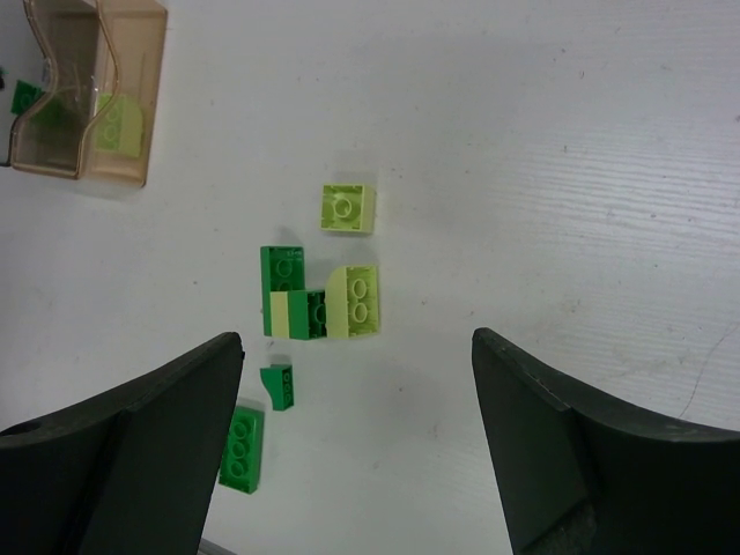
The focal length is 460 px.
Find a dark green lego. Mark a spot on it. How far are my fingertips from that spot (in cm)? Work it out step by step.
Where the fingertips would meet: pixel (356, 340), depth ≈ 14.9 cm
Dark green lego: pixel (239, 461), depth ≈ 35.6 cm
Forward = object depth − fingertip depth = 35.6 − 14.9 = 20.7 cm
Right of the fingertips ≈ -9.9 cm
Down from the fingertips ≈ 12.3 cm
Straight-line distance = √(forward² + right² + down²) = √(20.7² + (-9.9)² + 12.3²) = 26.0 cm
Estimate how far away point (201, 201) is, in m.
0.37
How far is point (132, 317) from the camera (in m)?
0.41
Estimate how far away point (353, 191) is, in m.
0.31
